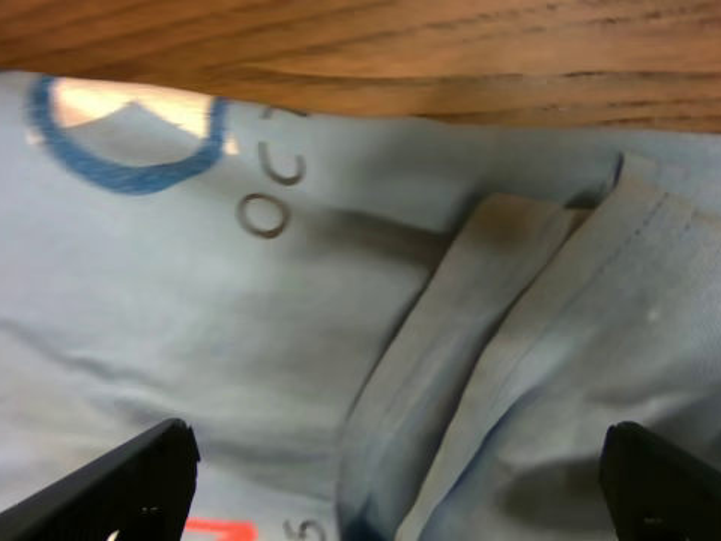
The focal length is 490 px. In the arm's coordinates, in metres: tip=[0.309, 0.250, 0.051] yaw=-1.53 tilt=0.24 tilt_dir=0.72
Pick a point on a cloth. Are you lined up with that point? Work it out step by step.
Cloth: pixel (404, 295)
Where the gripper would land: (421, 357)
Gap right in the picture ≈ -0.006 m
Gap up in the picture ≈ 0.015 m
Picture right, in the arm's axes = (cos(yaw), sin(yaw)) = (cos(-1.53), sin(-1.53)) = (0.041, -0.999)
Picture up, in the arm's axes = (-sin(yaw), cos(yaw)) = (0.999, 0.041)
Move = gap right * picture right + gap up * picture up = -0.006 * (0.041, -0.999) + 0.015 * (0.999, 0.041) = (0.015, 0.007) m
Goal = tip + move = (0.309, 0.250) + (0.015, 0.007) = (0.324, 0.257) m
Distance to move = sqrt(0.015^2 + 0.007^2) = 0.017 m
Lined up (within 0.02 m)? 0.017 < 0.02, so yes
